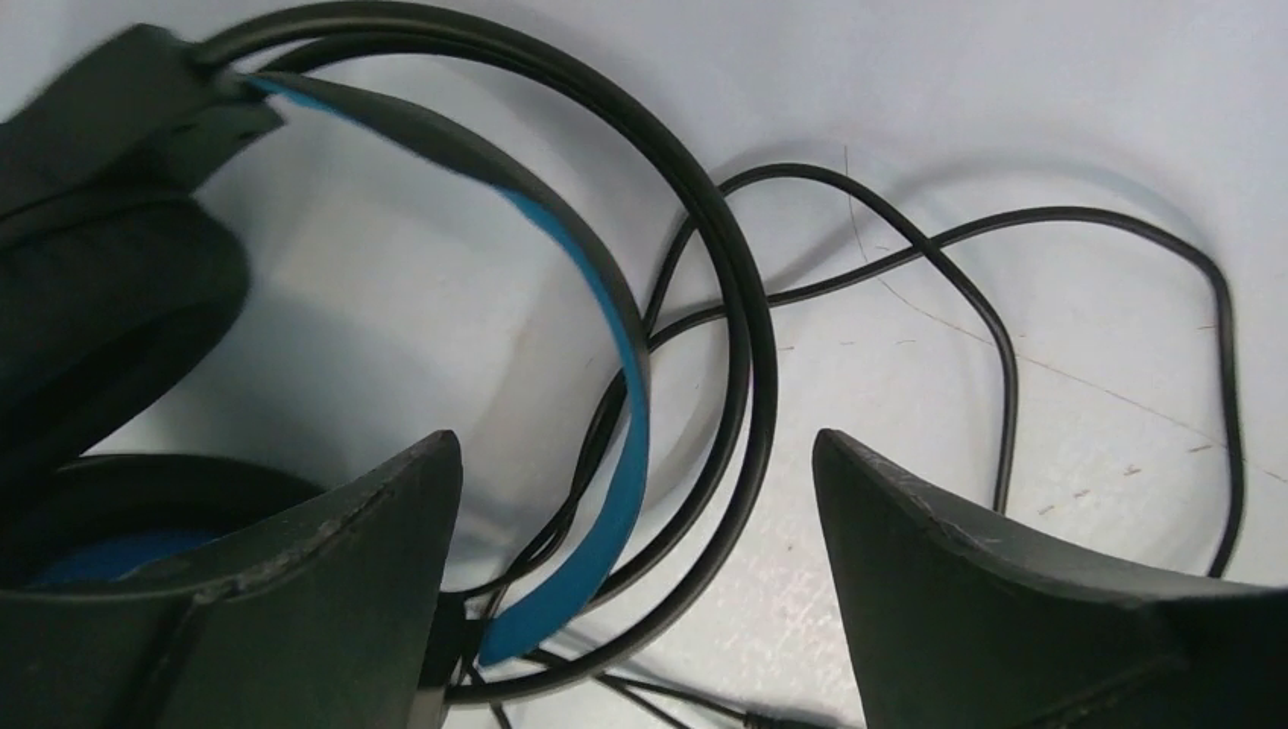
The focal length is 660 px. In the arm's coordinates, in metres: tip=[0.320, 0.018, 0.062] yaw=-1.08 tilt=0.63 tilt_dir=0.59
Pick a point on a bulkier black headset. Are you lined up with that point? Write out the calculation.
Bulkier black headset: at (114, 523)
Going straight down, the gripper lands at: (642, 425)
Gap right in the picture ≈ -0.147 m
Gap up in the picture ≈ -0.031 m
Picture right, in the arm's axes = (cos(yaw), sin(yaw)) = (cos(-1.08), sin(-1.08)) = (0.471, -0.882)
Picture up, in the arm's axes = (-sin(yaw), cos(yaw)) = (0.882, 0.471)
Move = gap right · picture right + gap up · picture up = -0.147 · (0.471, -0.882) + (-0.031) · (0.882, 0.471) = (-0.097, 0.115) m
Goal = tip + move = (0.320, 0.018) + (-0.097, 0.115) = (0.223, 0.133) m
Length of the move = √((-0.097)² + 0.115²) = 0.150 m
Lined up (within 0.02 m)? 0.150 ≥ 0.02, so no
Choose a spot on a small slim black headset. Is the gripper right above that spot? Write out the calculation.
Small slim black headset: at (122, 265)
Going straight down, the gripper lands at: (642, 425)
Gap right in the picture ≈ -0.112 m
Gap up in the picture ≈ 0.042 m
Picture right, in the arm's axes = (cos(yaw), sin(yaw)) = (cos(-1.08), sin(-1.08)) = (0.471, -0.882)
Picture up, in the arm's axes = (-sin(yaw), cos(yaw)) = (0.882, 0.471)
Move = gap right · picture right + gap up · picture up = -0.112 · (0.471, -0.882) + 0.042 · (0.882, 0.471) = (-0.016, 0.119) m
Goal = tip + move = (0.320, 0.018) + (-0.016, 0.119) = (0.304, 0.137) m
Length of the move = √((-0.016)² + 0.119²) = 0.120 m
Lined up (within 0.02 m)? 0.120 ≥ 0.02, so no
